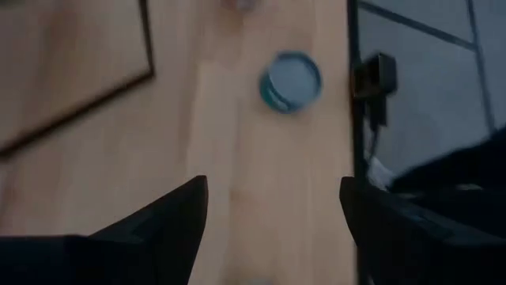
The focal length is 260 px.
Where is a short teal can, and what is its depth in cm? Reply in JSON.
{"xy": [290, 79], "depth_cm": 27.6}
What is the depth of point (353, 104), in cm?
32.5
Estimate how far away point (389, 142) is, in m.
1.476
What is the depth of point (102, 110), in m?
0.232
